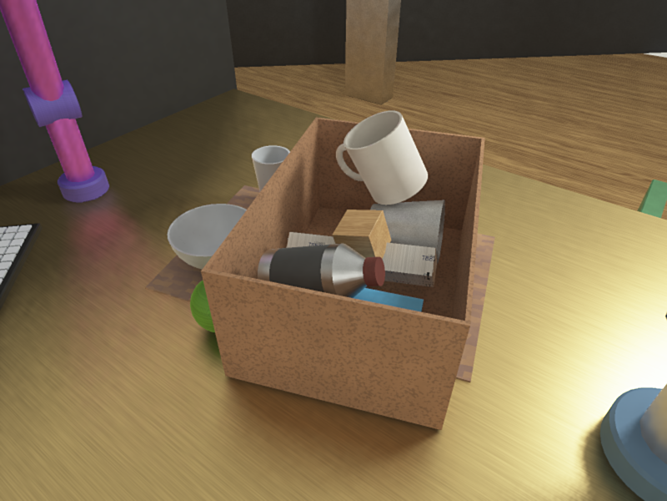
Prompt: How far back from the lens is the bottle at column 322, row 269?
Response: 18.8 in

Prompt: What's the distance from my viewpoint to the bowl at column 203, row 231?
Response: 30.3 in

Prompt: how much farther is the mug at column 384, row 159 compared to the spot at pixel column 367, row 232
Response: 3.4 in

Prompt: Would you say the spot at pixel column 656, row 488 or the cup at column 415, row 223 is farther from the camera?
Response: the cup at column 415, row 223

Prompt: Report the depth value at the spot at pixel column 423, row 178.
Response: 26.3 in

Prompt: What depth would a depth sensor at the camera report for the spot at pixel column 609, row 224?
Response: 32.5 in

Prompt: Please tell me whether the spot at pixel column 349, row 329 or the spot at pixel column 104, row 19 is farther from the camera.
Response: the spot at pixel column 104, row 19

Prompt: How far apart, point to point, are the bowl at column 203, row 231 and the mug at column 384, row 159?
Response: 12.8 in

